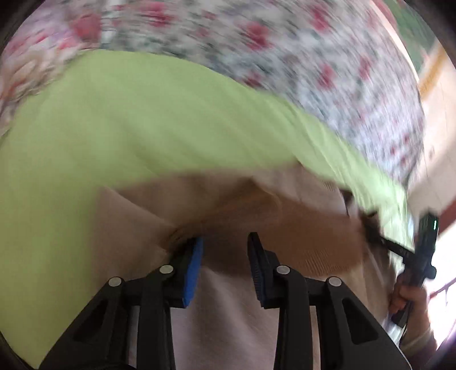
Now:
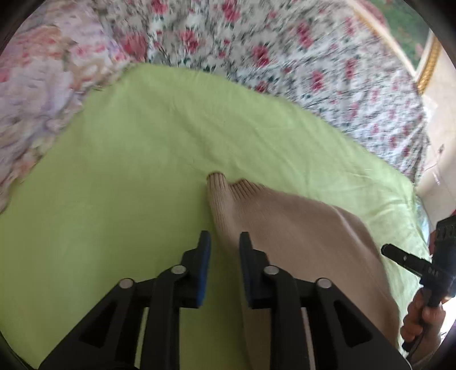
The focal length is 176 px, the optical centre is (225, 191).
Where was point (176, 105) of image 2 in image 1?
[127, 111]
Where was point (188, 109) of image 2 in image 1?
[143, 116]
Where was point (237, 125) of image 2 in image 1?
[217, 140]
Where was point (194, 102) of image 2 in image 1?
[154, 105]
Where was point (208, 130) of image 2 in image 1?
[172, 153]
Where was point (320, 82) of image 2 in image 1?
[329, 80]
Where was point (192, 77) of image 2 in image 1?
[157, 65]
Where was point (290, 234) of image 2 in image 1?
hidden
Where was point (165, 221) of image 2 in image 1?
hidden
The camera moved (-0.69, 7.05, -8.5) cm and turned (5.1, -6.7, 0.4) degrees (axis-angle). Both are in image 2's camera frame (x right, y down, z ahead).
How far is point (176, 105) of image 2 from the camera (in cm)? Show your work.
Same point in image 1: (127, 111)
Lens distortion: too large to triangulate
Estimated depth ~ 25.7 cm
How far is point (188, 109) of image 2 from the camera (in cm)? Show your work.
Same point in image 1: (143, 116)
Lens distortion: too large to triangulate
Estimated depth ~ 26.1 cm
